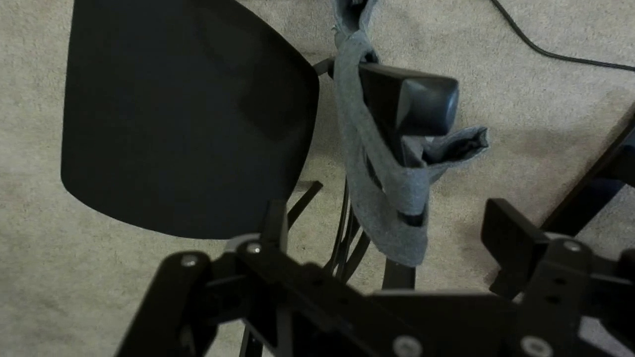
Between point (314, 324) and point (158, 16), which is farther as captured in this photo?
point (158, 16)

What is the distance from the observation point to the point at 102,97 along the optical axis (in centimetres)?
61.4

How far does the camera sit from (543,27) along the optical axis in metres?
0.898

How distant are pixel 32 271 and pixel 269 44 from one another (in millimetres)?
1466

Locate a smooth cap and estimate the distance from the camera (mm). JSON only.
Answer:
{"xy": [427, 106], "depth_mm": 151}

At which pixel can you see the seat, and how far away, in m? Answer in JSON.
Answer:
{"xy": [183, 124], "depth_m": 0.610}

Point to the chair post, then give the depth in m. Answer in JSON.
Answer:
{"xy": [383, 94], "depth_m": 0.180}

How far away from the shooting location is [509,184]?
104.3 cm

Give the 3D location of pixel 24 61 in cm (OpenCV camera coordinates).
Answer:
(-91.5, -36.4, 112.6)

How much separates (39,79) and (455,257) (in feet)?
4.649

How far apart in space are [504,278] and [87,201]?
109.7 centimetres

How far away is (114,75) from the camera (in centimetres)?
59.7

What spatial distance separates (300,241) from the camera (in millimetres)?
1207

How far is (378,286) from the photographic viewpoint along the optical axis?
122.4 cm

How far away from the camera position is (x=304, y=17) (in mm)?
973

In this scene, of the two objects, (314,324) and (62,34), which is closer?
(314,324)

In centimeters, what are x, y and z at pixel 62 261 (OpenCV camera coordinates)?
(-97.7, 31.1, 138.2)

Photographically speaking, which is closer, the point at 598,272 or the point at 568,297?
the point at 568,297

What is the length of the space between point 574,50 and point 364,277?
0.870 m

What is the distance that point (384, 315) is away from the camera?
77 millimetres
